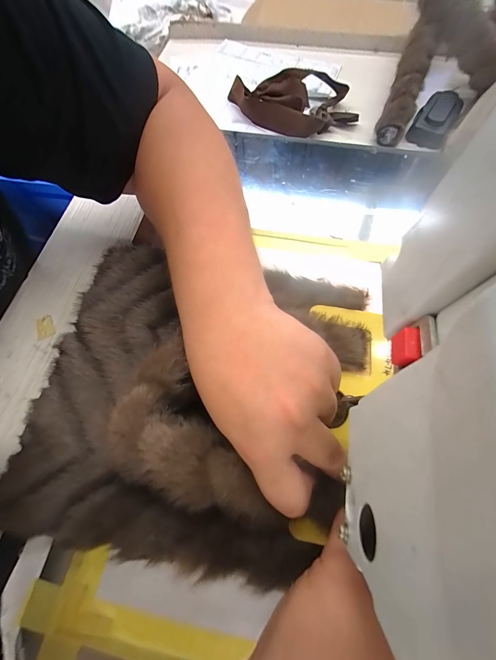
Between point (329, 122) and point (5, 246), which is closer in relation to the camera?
point (5, 246)

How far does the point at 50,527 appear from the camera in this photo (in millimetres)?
184

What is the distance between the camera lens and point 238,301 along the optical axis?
0.17 meters

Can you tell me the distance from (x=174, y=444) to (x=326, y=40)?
2.324 feet

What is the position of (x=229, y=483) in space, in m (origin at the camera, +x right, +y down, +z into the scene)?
(-0.011, 0.094, 0.161)

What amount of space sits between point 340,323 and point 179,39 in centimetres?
66.2

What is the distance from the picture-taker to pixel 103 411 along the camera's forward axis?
0.21 meters

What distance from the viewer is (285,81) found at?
0.40 m

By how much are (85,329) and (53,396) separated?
0.200 feet

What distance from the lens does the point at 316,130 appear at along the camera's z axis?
15.29 inches

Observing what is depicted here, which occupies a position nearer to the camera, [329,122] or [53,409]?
[53,409]

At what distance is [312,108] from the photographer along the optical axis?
1.354 feet

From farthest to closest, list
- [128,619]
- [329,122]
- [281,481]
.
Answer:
1. [329,122]
2. [128,619]
3. [281,481]

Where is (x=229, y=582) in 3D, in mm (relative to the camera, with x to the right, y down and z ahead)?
(-13, 174, 182)

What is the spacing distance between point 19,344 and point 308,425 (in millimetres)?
299

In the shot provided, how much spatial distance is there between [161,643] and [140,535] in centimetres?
6.4

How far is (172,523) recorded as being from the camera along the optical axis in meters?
0.18

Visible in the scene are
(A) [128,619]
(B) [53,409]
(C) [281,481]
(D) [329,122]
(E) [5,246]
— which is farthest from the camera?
(D) [329,122]

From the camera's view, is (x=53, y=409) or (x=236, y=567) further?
(x=53, y=409)

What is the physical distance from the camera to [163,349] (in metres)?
0.20

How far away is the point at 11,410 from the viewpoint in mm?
245

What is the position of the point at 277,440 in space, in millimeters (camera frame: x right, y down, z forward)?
(16, 60, 143)

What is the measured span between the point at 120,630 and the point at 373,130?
0.59 meters
